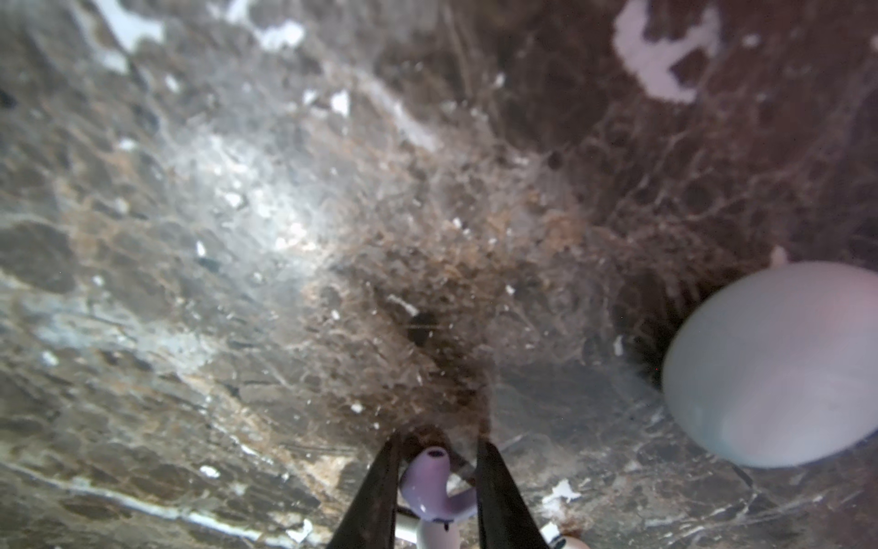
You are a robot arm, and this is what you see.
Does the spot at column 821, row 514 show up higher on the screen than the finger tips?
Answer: Nope.
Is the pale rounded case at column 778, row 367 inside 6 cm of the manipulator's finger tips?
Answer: Nope.
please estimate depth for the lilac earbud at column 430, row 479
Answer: 9.2 cm, roughly.
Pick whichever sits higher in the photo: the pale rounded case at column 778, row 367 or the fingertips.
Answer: In the photo, the pale rounded case at column 778, row 367 appears higher than the fingertips.
